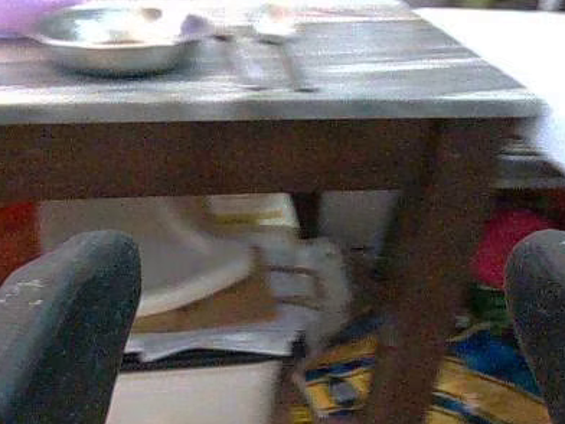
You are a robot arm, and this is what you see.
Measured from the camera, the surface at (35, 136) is 419 millimetres away.
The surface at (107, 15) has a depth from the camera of 504 millimetres.
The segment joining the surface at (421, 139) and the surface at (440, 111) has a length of 29 millimetres.
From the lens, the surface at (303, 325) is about 965 millimetres away.
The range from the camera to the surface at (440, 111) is 449 millimetres.
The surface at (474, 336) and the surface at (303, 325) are 273 millimetres apart.
